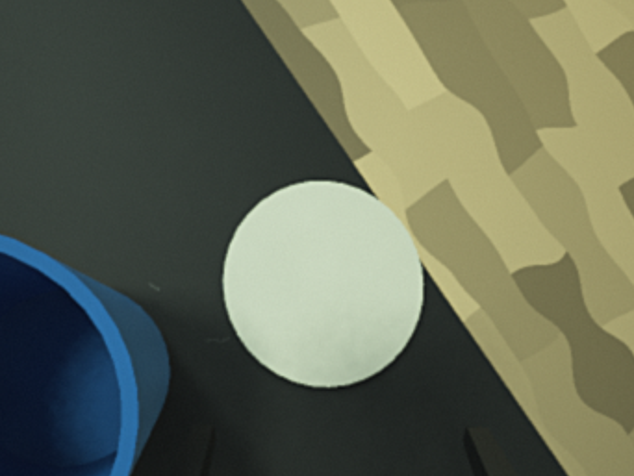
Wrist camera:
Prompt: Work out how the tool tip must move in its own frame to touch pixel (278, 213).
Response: Left: 2.3 centimetres / up: 4.2 centimetres / forward: 8.3 centimetres

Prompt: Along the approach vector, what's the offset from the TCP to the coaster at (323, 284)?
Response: Approx. 7.0 centimetres

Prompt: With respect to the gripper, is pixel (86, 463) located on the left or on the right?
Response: Left

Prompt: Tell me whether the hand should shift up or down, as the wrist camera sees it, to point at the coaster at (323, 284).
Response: Up

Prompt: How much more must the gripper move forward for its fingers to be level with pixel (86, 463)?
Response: Approx. 1.1 centimetres

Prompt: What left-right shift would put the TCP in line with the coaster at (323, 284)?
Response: Left: 0.3 centimetres

